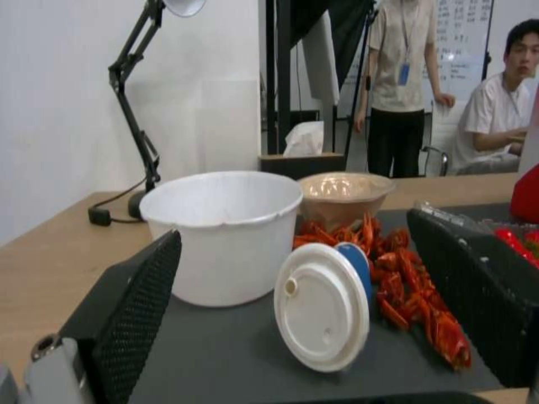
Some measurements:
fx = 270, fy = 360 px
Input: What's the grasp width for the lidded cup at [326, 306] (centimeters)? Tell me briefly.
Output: In reality, the lidded cup at [326, 306] is 8.5 cm wide.
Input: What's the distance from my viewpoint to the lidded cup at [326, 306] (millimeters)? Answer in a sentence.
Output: From where the picture was taken, the lidded cup at [326, 306] is about 227 mm away.
